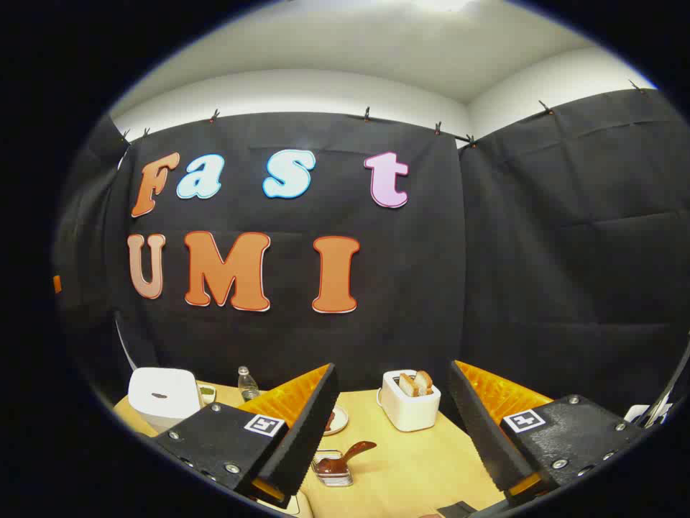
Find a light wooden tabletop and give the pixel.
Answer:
[416,460]

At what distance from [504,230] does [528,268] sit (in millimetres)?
200

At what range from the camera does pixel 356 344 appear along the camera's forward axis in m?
0.784

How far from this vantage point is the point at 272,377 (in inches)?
29.09

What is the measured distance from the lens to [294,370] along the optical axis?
75.7cm

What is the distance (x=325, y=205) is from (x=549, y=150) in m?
0.906

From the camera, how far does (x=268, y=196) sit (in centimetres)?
78.0

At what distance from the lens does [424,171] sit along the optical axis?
2.915 ft

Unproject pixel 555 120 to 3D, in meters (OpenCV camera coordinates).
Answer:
(0.792, -0.668, 0.452)

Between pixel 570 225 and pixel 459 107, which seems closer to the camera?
pixel 570 225

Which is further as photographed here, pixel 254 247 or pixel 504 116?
pixel 504 116

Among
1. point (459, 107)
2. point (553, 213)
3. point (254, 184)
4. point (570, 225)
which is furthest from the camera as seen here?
point (459, 107)

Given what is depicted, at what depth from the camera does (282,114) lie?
805 mm

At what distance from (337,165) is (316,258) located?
416mm

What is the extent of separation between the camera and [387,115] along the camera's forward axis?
3.750 ft

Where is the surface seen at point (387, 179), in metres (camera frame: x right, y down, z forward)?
(0.158, -0.359, 0.854)

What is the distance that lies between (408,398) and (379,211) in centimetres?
70.5

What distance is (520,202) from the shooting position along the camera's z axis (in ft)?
2.153

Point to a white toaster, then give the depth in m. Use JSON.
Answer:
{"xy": [411, 403], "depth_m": 0.428}

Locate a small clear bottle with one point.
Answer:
(247,383)
